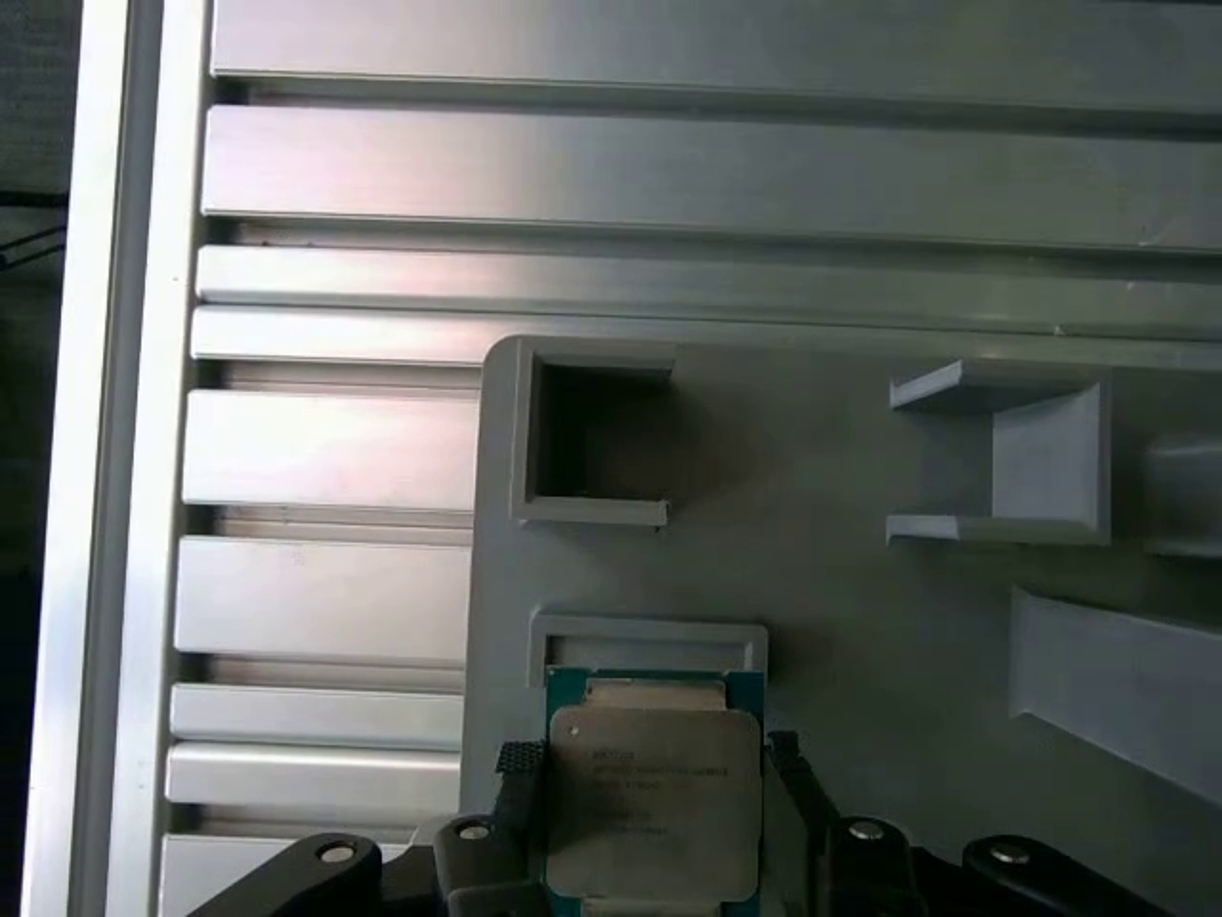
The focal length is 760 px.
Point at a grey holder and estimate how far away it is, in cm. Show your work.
Position in the image: (1045, 444)
Edges: (998, 541), (1000, 361)
Size in the image = √((1000 − 998)² + (541 − 361)²) = 180 px
True size ≈ 3.8 cm
Depth = focal length × true size ÷ size in the image = 760 × 3.8 ÷ 180 = 16.0 cm
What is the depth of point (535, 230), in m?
0.208
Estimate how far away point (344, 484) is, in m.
0.205
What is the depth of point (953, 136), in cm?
20.9
